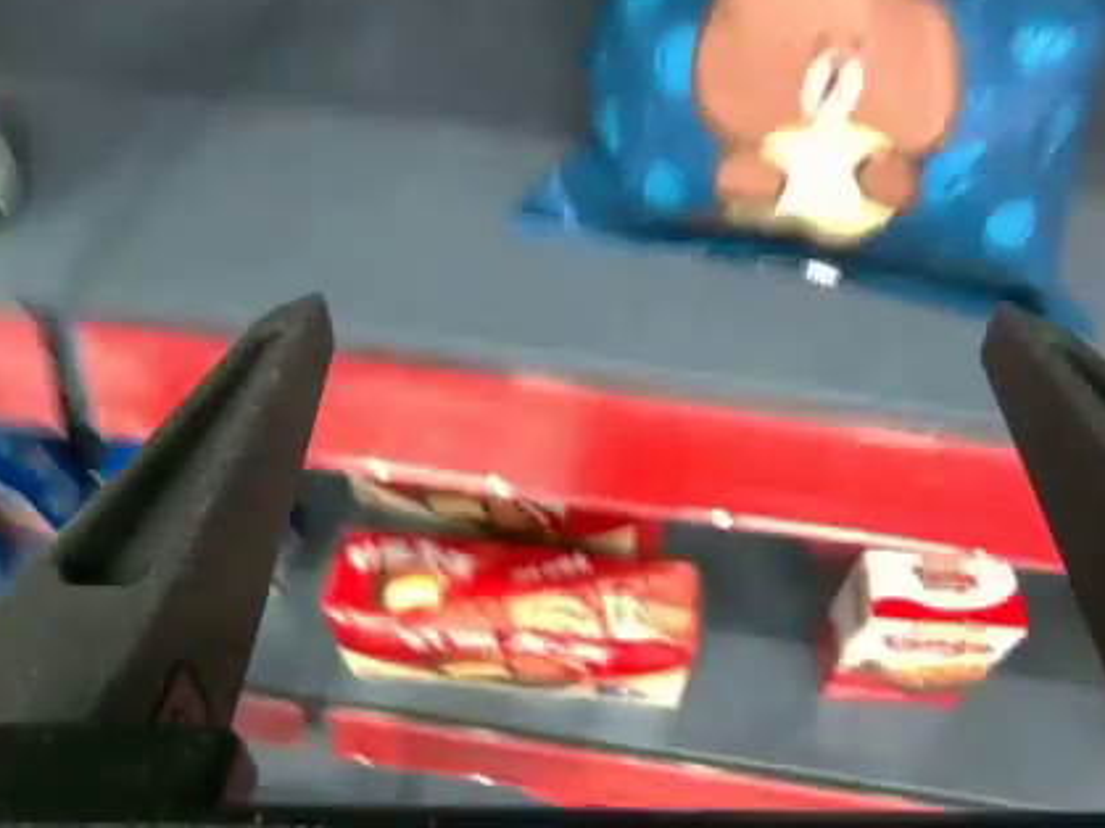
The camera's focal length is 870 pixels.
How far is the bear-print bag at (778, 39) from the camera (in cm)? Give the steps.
Real size ≈ 16.3 cm
Edges: (608, 7), (1088, 97)
Size in the image = sqrt((1088 - 608)^2 + (97 - 7)^2) = 488 px
Depth = focal length * real size / size in the image = 870 * 16.3 / 488 = 29.1 cm
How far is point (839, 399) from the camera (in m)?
0.294
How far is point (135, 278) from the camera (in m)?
0.309
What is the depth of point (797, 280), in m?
0.330
